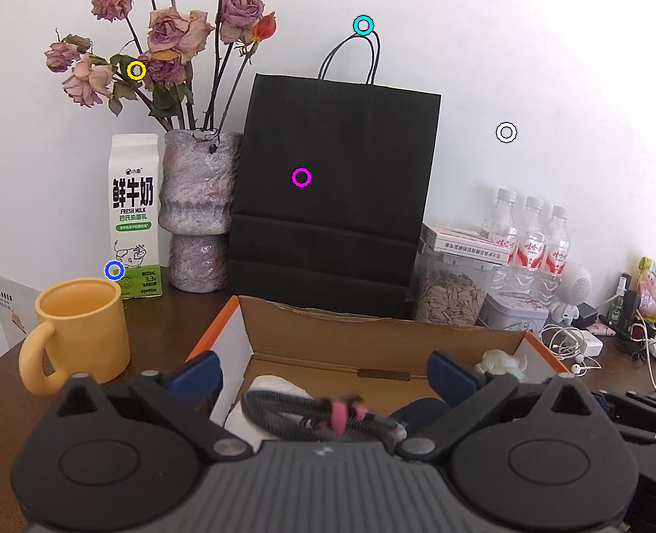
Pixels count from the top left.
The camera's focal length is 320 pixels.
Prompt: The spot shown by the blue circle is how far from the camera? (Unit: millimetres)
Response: 378

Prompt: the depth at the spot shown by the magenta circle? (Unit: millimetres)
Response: 408

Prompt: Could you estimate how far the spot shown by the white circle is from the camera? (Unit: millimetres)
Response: 465

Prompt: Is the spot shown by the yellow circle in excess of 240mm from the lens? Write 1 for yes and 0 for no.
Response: 1

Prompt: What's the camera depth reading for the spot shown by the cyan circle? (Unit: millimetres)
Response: 427

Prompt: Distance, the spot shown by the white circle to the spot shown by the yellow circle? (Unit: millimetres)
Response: 632

